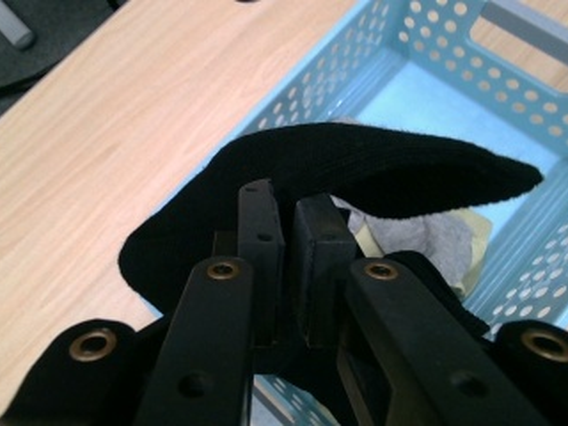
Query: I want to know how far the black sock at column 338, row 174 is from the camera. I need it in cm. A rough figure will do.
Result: 11cm
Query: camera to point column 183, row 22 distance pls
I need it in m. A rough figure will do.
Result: 0.37m
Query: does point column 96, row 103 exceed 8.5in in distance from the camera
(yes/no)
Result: yes
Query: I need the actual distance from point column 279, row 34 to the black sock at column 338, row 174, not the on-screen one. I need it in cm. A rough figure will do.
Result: 29cm
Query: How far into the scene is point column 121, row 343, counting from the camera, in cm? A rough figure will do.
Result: 6cm
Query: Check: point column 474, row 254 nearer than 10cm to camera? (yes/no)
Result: no
